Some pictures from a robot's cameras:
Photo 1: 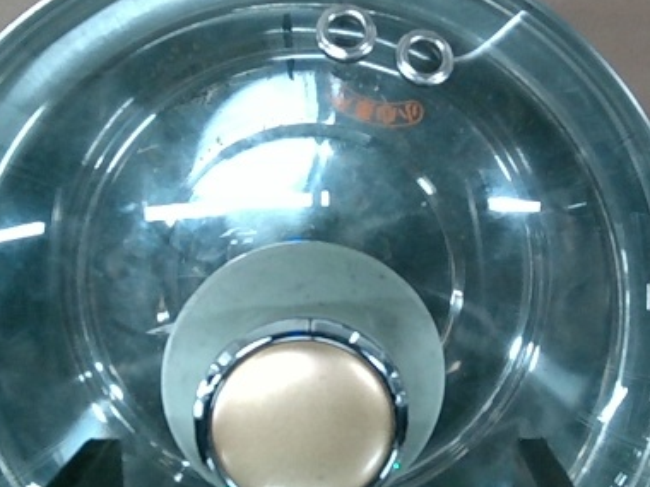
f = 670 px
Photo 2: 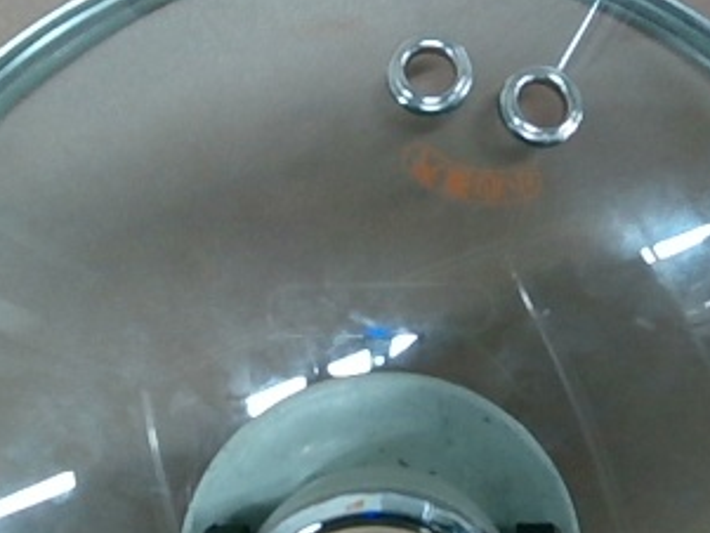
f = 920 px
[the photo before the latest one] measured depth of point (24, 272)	20.7 centimetres
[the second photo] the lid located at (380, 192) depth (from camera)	19.3 centimetres
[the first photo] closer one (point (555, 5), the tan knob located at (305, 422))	The tan knob located at (305, 422)
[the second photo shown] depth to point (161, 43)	18.9 centimetres
